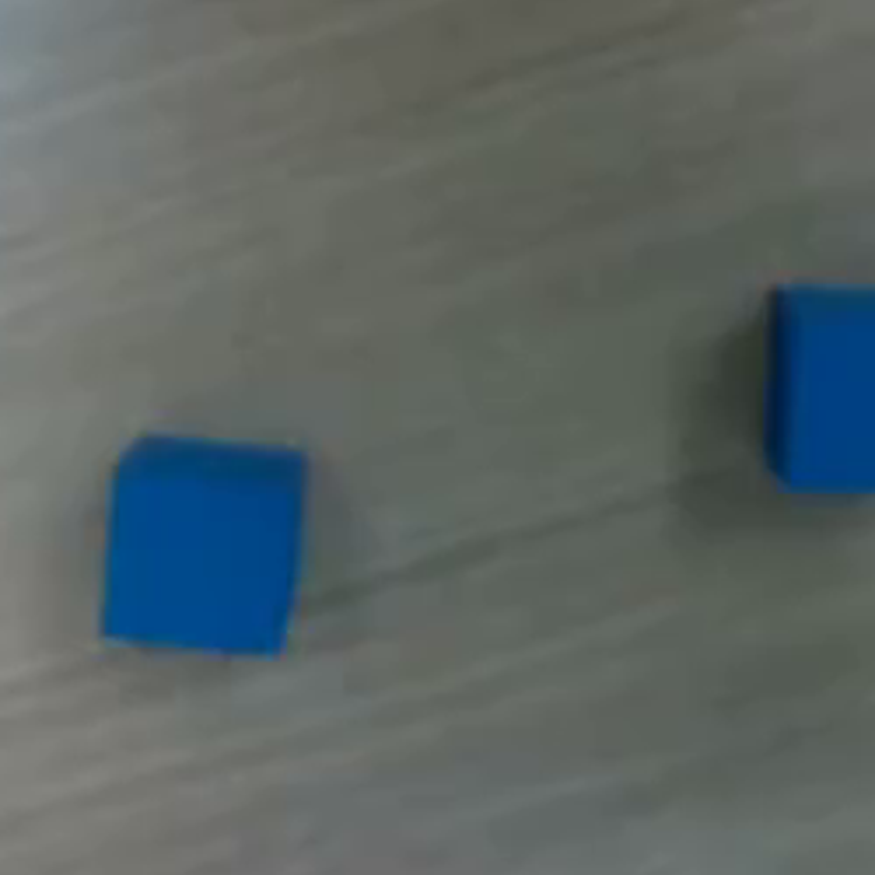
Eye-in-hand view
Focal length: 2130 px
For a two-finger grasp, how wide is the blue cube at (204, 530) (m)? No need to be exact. approximately 0.03 m
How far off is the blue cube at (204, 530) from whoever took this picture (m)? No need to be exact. approximately 0.30 m
